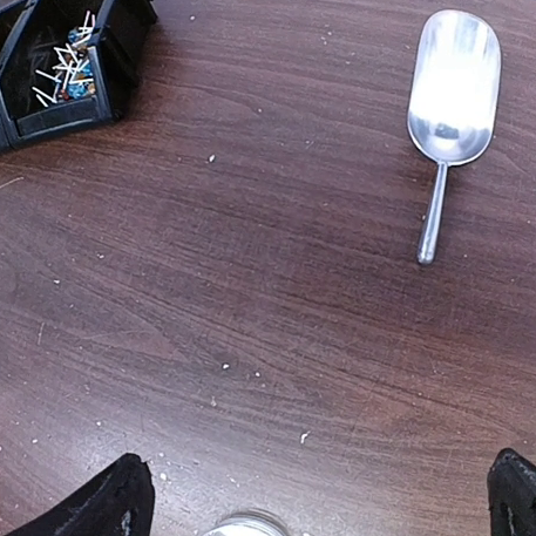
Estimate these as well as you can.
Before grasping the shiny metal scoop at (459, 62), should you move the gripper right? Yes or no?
Yes.
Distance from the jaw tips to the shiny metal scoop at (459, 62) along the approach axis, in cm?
19.4cm.
